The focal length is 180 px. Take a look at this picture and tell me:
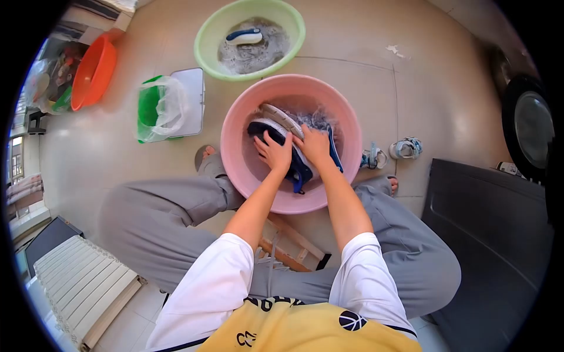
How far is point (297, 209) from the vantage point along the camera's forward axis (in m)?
0.503

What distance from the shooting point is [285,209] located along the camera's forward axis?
0.508 metres

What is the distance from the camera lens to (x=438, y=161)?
0.537 m

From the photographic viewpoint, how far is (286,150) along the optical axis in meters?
0.471

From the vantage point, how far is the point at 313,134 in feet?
1.593

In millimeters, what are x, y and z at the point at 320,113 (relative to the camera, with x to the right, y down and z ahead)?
(108, -208, 505)

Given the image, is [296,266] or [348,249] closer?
[348,249]

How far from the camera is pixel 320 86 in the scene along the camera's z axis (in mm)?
416

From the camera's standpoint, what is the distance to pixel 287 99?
488mm

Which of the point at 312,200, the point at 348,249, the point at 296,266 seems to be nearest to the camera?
the point at 348,249

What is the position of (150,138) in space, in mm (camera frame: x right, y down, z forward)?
(-403, -134, 425)

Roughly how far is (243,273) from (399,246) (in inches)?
12.04

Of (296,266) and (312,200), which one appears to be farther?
(312,200)

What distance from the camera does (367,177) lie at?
565 mm

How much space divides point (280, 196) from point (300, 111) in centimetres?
26.8

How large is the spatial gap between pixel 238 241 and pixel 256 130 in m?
0.355

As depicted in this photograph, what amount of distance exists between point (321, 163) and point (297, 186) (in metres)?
0.119

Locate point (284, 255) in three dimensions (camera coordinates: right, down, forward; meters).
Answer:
(0.001, 0.190, 0.447)

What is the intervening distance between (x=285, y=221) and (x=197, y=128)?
41.6cm

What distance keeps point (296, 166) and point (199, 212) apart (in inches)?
11.40

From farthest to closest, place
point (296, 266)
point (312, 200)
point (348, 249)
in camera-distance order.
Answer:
1. point (312, 200)
2. point (296, 266)
3. point (348, 249)

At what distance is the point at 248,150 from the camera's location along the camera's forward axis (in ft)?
1.829
